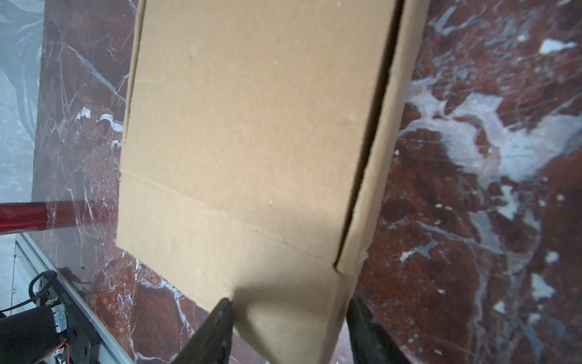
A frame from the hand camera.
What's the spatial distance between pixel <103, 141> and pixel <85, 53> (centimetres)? 13.3 cm
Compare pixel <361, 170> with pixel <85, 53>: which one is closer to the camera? Pixel <361, 170>
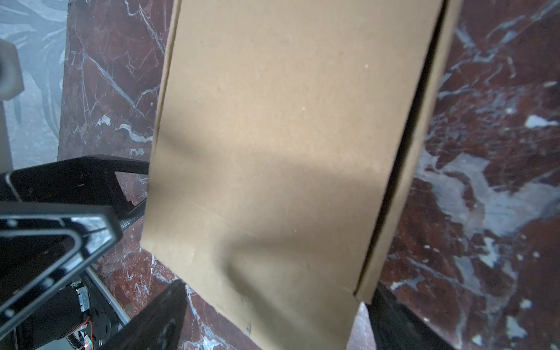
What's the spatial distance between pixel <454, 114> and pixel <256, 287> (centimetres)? 12.8 cm
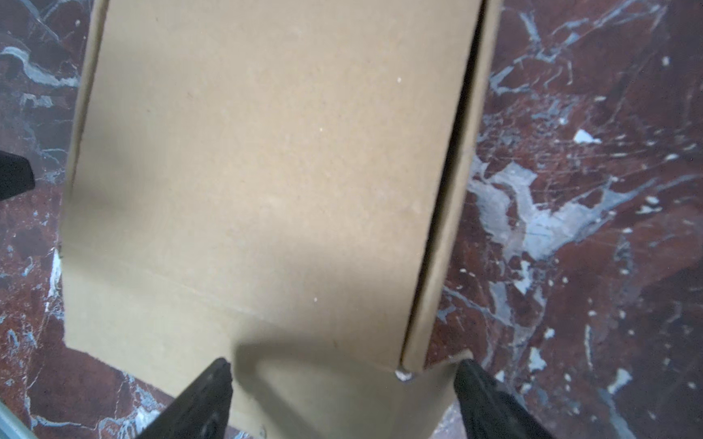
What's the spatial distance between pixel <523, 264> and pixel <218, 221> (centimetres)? 12.3 cm
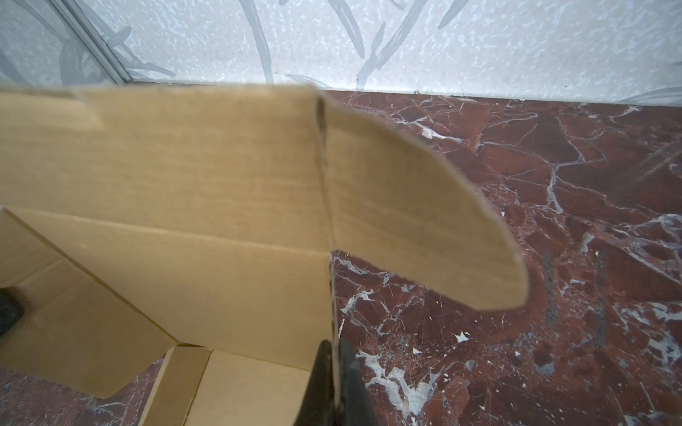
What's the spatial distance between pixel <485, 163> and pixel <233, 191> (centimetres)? 40.6 cm
